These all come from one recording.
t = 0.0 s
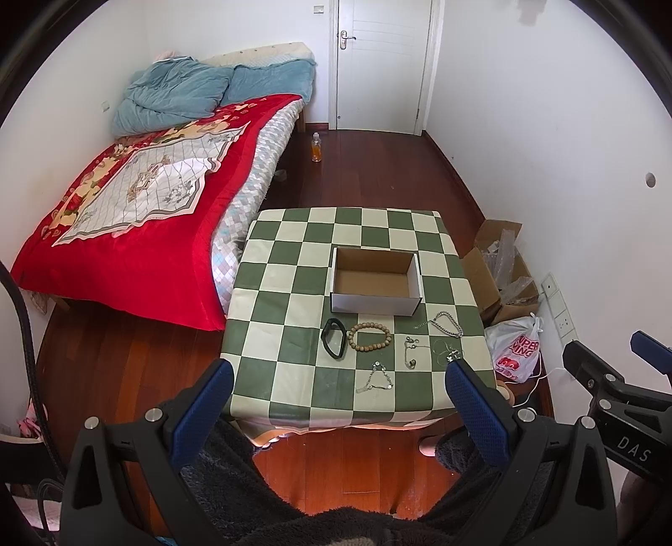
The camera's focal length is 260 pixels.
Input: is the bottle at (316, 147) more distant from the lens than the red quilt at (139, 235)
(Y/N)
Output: Y
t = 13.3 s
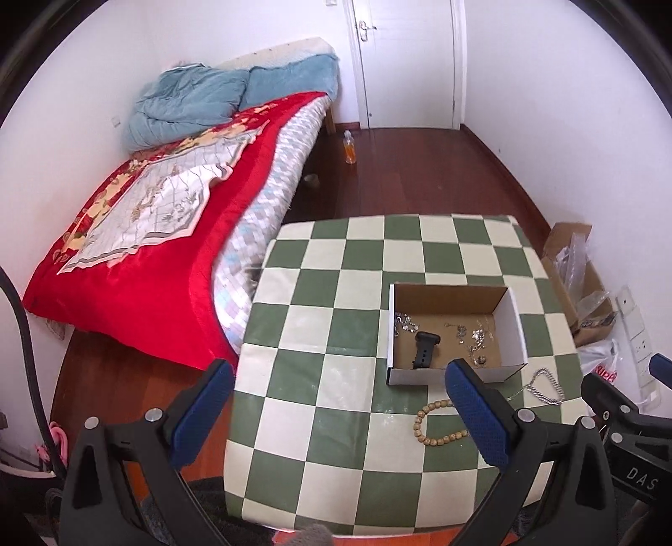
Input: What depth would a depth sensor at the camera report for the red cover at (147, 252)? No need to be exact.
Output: About 49 cm
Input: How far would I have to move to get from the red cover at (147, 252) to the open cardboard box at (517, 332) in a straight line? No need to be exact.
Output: About 73 cm
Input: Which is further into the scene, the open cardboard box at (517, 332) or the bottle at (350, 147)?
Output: The bottle
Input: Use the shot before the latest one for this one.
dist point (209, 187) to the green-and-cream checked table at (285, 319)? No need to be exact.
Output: About 55 cm
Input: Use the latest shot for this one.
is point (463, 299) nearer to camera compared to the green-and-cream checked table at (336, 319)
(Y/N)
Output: Y
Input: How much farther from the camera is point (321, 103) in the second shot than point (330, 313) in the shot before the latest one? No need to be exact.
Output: 73 cm
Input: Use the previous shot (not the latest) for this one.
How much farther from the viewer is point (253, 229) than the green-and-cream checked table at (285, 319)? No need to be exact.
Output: About 16 cm
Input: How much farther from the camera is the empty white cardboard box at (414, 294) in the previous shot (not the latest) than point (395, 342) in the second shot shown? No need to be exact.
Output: 17 cm
